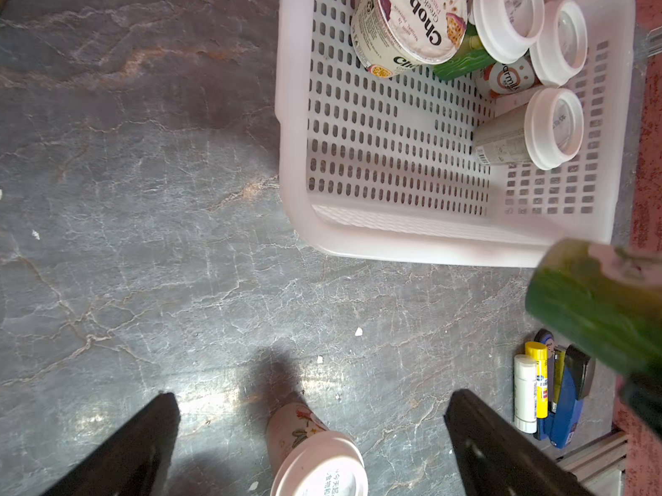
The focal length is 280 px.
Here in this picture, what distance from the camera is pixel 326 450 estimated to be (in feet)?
0.64

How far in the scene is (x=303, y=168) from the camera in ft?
0.47

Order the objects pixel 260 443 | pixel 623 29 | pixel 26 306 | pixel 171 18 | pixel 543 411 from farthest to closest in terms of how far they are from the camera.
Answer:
1. pixel 543 411
2. pixel 623 29
3. pixel 260 443
4. pixel 171 18
5. pixel 26 306

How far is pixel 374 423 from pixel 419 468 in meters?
0.10

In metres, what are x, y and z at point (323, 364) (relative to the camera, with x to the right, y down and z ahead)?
(-0.008, 0.106, 0.276)

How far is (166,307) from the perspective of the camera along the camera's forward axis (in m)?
0.21

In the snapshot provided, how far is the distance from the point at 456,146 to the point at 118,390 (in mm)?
387

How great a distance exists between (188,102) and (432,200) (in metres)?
0.25

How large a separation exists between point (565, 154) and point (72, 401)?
1.497 feet

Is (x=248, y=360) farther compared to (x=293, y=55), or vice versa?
(x=248, y=360)

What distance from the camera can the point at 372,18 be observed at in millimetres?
223

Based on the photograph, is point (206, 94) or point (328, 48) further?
point (328, 48)

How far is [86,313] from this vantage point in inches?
7.27

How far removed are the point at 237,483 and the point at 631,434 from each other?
797mm

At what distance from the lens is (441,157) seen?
0.33 metres

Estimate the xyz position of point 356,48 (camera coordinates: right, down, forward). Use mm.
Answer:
(22, -169, 256)

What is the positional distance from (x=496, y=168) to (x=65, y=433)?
1.572 ft

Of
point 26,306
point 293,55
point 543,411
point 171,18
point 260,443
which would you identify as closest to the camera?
point 293,55

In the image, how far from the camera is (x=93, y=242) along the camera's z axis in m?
0.18

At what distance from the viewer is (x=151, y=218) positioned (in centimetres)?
20.0

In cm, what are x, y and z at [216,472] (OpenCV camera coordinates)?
(-9.7, 17.7, 23.4)

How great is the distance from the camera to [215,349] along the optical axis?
0.744ft
